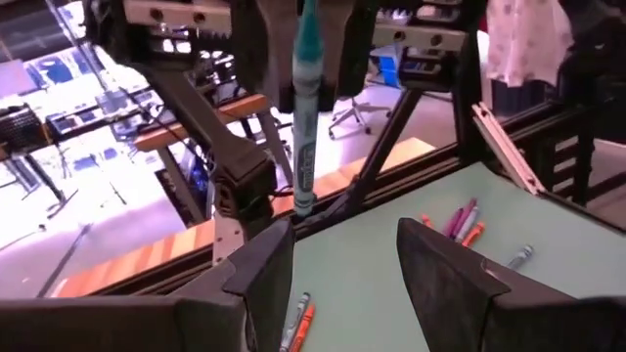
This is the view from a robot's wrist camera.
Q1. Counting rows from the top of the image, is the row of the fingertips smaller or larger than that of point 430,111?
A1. larger

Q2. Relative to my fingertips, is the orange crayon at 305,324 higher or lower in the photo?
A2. lower

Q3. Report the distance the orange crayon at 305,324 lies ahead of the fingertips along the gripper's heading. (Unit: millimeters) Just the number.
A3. 180

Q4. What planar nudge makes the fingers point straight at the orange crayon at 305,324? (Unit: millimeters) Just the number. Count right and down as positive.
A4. [-22, 218]

